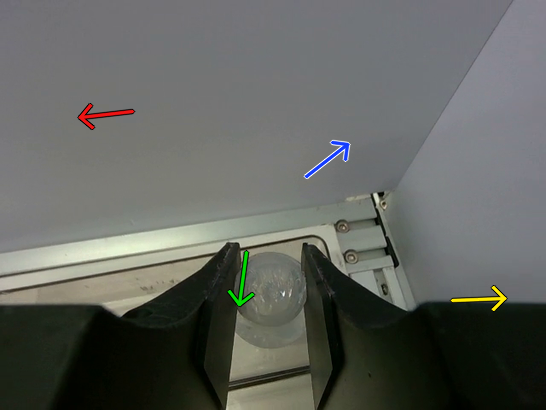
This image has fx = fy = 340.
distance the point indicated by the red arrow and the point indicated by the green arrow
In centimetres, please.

13.8

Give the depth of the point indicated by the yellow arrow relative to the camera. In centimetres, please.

20.4

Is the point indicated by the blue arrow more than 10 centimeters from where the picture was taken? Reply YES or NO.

YES

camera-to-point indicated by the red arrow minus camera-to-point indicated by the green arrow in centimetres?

5.6

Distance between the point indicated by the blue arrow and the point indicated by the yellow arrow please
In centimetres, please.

14.1

